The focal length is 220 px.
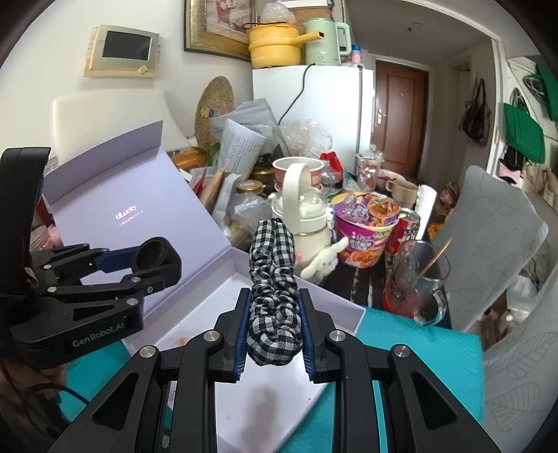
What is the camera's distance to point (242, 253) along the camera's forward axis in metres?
0.324

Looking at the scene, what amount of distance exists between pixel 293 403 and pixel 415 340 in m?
0.185

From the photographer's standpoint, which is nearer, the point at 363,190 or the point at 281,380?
the point at 281,380

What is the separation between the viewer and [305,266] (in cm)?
28.7

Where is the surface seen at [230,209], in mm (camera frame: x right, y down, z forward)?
(-76, -48, 363)

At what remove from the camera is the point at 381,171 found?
0.722 m

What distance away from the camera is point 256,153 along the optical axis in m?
0.443

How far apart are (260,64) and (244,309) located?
960 mm

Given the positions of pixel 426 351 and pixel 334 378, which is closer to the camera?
pixel 334 378

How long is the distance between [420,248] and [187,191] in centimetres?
37.5

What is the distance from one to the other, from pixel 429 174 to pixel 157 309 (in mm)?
3562

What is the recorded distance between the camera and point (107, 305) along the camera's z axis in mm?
86

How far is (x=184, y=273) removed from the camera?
11.00 inches

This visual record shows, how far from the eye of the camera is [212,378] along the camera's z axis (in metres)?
0.065

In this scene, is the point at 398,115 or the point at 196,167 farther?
the point at 398,115

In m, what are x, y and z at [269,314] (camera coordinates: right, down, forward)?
(-0.003, 0.037, 0.100)

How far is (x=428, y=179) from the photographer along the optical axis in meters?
2.581
